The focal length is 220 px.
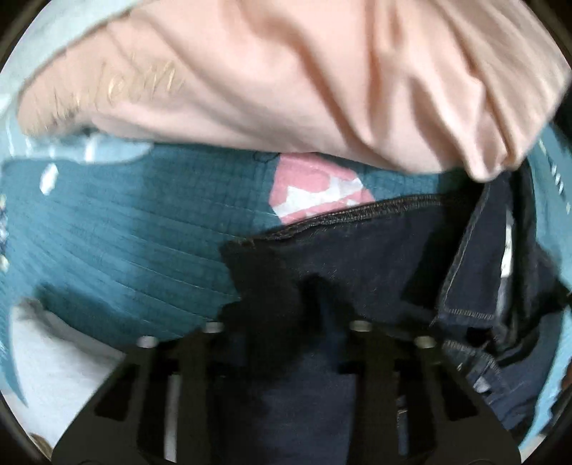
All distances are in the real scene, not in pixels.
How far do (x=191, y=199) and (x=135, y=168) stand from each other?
55 mm

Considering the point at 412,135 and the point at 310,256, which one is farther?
the point at 310,256

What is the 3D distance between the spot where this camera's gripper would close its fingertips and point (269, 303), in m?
0.035

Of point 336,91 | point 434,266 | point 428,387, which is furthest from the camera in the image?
point 434,266

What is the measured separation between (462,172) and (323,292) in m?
0.138

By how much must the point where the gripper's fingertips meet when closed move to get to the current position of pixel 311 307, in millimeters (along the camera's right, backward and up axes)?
(12, 35, 0)

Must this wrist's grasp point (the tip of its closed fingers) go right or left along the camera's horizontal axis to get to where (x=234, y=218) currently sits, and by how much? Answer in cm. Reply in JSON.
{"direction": "left", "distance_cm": 2.8}

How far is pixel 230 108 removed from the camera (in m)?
0.084

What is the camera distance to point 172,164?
0.123 meters

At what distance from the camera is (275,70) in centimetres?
6.5

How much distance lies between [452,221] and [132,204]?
0.696 feet

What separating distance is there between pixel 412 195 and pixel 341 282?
0.226 feet

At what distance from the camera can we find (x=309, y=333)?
0.283ft

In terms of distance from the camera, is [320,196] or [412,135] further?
[320,196]

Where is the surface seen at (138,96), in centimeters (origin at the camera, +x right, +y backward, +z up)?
(-7.6, -7.8, 6.9)

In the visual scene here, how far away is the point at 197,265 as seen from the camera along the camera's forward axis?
0.370ft

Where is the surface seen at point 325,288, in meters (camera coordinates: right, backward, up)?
(0.020, -0.105, -0.029)

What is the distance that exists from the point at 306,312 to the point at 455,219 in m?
0.118

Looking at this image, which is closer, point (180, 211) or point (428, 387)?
point (428, 387)

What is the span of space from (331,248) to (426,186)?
0.078 metres

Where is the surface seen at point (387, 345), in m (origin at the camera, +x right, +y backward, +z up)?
(0.036, -0.065, -0.041)

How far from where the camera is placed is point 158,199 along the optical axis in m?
0.119

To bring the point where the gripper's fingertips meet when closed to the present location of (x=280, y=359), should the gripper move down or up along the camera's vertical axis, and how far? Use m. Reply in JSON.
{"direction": "down", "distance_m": 0.020}

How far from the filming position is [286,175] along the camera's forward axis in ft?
0.398

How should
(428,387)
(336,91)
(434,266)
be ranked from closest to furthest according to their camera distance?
(428,387) → (336,91) → (434,266)

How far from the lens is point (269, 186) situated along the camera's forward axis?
0.394 feet

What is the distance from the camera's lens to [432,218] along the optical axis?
11.8 centimetres
